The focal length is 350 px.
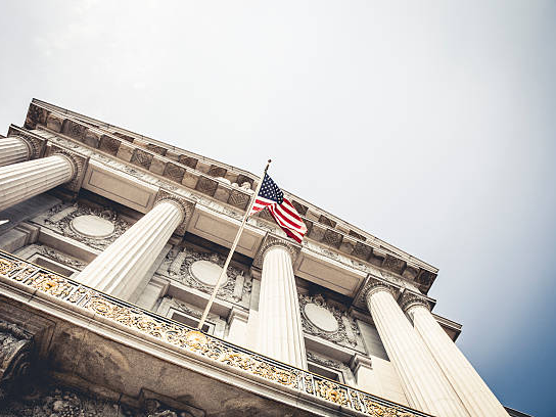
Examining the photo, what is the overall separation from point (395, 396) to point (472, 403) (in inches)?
129

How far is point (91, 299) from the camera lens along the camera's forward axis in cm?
721

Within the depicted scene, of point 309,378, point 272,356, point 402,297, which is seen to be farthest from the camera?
point 402,297

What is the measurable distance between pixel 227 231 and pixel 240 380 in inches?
447

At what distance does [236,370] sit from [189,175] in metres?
13.8

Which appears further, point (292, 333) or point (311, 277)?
point (311, 277)

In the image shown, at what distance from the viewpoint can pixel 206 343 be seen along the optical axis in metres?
7.41

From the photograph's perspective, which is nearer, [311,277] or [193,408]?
[193,408]

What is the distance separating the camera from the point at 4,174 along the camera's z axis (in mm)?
12459

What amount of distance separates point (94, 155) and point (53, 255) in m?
6.57

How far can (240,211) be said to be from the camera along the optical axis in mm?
19145

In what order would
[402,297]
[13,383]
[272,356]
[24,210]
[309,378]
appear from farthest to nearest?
1. [402,297]
2. [24,210]
3. [272,356]
4. [309,378]
5. [13,383]

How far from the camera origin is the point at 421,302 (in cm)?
1729

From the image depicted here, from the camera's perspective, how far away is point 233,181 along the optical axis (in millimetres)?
21692

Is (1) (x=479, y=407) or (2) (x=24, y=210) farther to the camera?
(2) (x=24, y=210)

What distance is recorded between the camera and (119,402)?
6668 millimetres

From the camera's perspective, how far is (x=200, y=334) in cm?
763

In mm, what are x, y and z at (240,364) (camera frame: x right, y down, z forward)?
(-774, 3226, 7280)

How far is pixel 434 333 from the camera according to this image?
14.2m

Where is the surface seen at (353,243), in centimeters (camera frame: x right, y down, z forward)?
(419, 198, 1982)

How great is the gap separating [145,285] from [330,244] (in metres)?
10.3

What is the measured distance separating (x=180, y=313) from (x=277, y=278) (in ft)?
13.0

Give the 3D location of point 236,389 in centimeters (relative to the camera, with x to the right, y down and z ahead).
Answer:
(-80, 348, 674)
